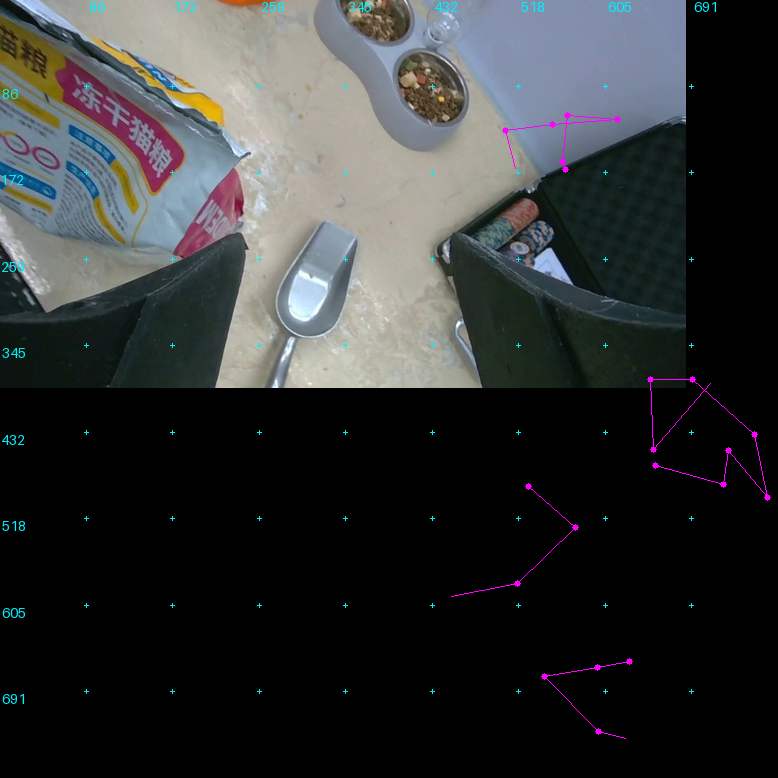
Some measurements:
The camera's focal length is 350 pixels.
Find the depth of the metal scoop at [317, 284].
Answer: roughly 17.7 in
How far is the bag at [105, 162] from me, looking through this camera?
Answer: roughly 8.4 in
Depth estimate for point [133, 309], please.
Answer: roughly 2.8 in
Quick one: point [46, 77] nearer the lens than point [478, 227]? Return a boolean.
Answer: true
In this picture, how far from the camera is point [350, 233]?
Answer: roughly 17.7 in
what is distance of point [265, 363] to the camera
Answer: roughly 16.0 in
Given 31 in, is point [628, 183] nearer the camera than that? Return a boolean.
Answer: true
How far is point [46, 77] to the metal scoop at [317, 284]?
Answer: roughly 13.2 in
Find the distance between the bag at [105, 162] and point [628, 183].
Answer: roughly 24.4 in
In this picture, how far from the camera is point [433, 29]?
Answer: roughly 21.5 in
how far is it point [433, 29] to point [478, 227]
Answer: roughly 12.4 in
